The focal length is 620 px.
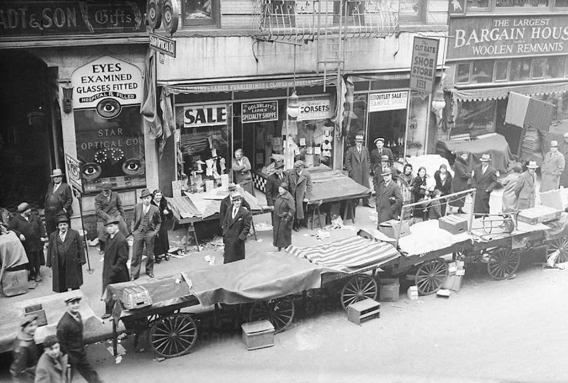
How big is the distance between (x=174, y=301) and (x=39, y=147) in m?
8.69

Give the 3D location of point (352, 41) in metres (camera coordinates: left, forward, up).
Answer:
(-2.05, 18.74, 4.53)

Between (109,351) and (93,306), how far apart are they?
1.76 m

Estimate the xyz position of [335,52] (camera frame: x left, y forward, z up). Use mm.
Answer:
(-1538, 18600, 4161)

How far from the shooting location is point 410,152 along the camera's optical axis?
21146 millimetres

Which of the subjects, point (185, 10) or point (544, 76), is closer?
point (185, 10)

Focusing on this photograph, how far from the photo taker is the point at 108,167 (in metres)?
16.3

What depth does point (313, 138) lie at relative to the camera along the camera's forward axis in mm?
19308

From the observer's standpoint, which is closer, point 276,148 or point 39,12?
point 39,12

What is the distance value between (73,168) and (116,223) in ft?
8.67

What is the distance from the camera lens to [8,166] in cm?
1680

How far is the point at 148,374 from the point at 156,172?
7.44 metres

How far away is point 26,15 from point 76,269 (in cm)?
612

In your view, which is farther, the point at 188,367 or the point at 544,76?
the point at 544,76

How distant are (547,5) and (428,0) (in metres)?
5.43

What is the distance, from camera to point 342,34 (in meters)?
18.5

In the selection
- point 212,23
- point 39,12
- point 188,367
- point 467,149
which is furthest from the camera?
point 467,149

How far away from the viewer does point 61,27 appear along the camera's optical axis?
14.6m

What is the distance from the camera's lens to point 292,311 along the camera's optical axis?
11886mm

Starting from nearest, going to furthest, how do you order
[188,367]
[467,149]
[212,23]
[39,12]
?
[188,367] → [39,12] → [212,23] → [467,149]

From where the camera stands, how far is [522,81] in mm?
22867

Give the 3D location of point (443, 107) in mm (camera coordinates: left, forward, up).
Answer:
(-5088, 19877, 2676)

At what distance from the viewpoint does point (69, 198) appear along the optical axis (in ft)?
47.6
